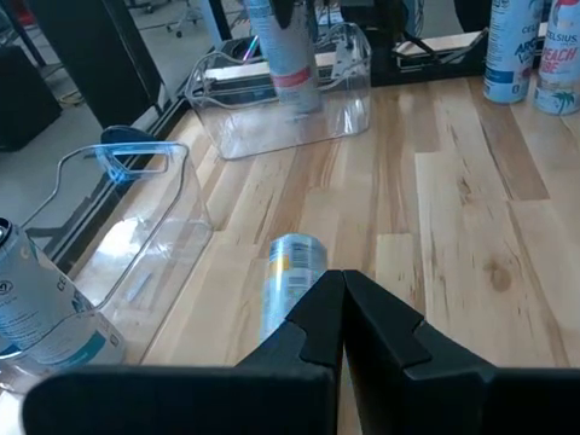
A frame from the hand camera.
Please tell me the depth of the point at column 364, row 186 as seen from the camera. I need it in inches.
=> Roughly 18.6 inches.
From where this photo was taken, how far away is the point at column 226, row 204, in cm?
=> Its depth is about 50.8 centimetres.
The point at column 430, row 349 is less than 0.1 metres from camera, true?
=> Yep
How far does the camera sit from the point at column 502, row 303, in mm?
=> 317 millimetres or so.
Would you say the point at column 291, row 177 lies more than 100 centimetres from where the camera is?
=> Nope
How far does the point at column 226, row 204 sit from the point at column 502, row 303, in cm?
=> Looks like 33.4 centimetres.
